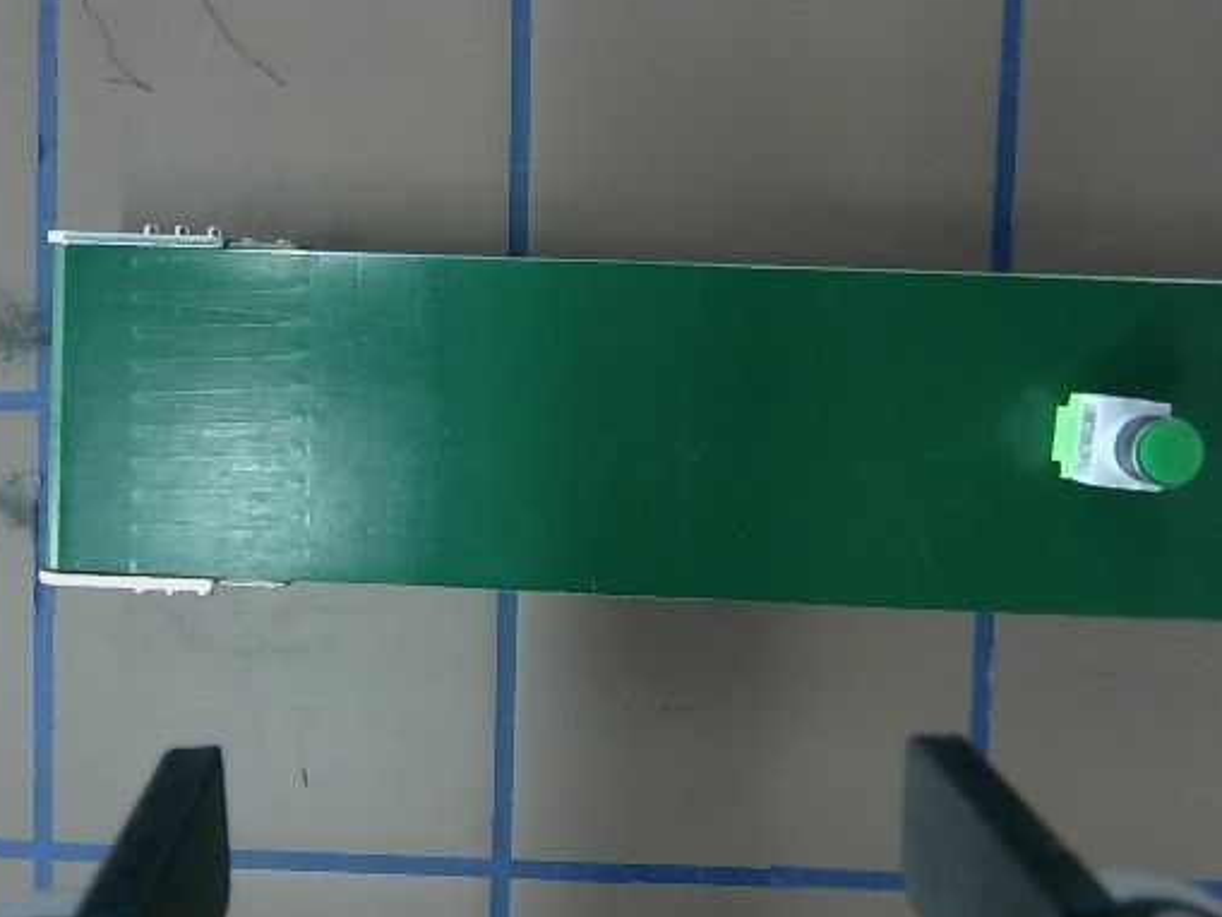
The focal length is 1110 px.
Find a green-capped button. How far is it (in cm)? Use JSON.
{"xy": [1170, 450], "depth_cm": 42.7}
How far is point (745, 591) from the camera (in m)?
0.492
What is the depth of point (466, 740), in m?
0.572
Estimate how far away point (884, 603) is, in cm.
49.0
